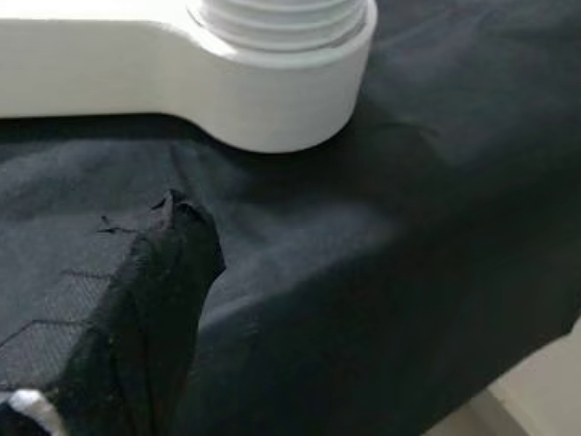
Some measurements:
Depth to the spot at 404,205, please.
160 mm
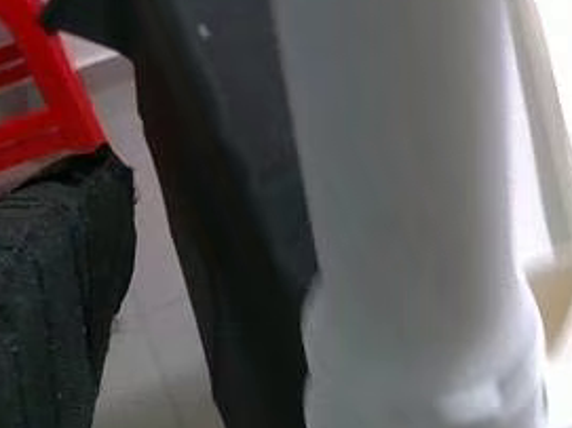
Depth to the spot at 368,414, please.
175 mm
